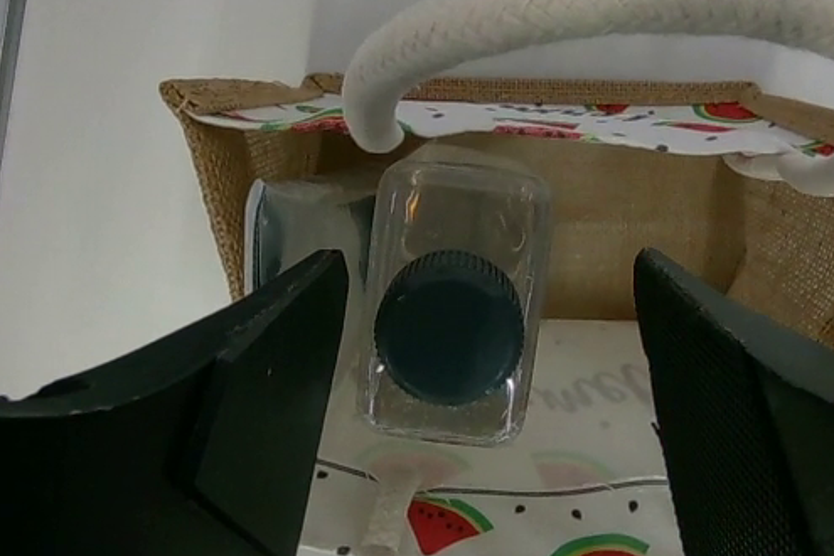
**How far left or right should I steer the arm to line up with the dark cap? (Unit: mm) No need to be exact.**
left by 8

**Is the bag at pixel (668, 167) on the gripper's right or left side?**
right

**How much does the wrist need to advance for the fingertips to be even with the bag? (Unit: mm) No need to be exact. Number only.**
131

**Quick one: depth of the dark cap? (Unit: mm) No need to be exact. Number only.**
149

